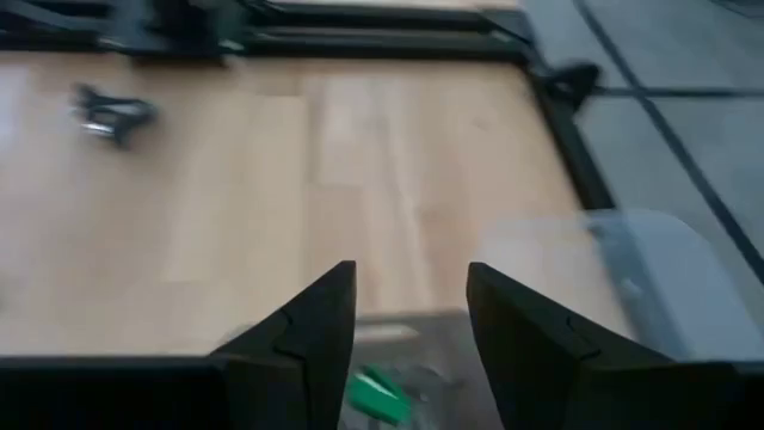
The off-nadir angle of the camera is 32°.
